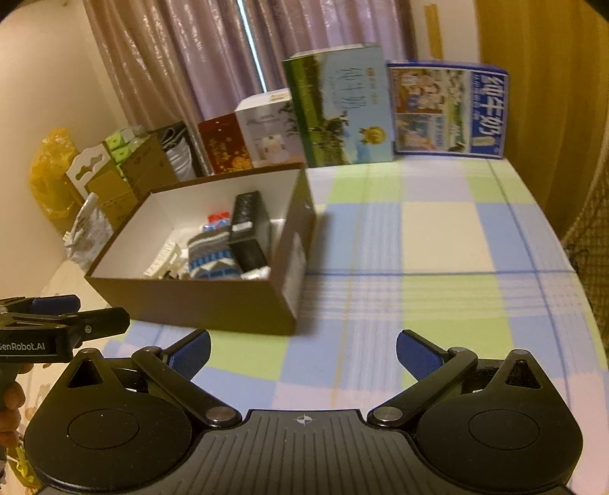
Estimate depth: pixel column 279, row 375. Approximately 33.1 centimetres.
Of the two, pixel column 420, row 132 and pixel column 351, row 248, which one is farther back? Pixel column 420, row 132.
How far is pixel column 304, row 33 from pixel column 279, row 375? Approximately 149.2 centimetres.
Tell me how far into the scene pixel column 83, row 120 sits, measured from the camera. Approximately 124.4 centimetres.
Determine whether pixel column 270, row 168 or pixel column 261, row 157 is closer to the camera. Pixel column 270, row 168.
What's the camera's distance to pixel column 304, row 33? Approximately 108.7 centimetres.
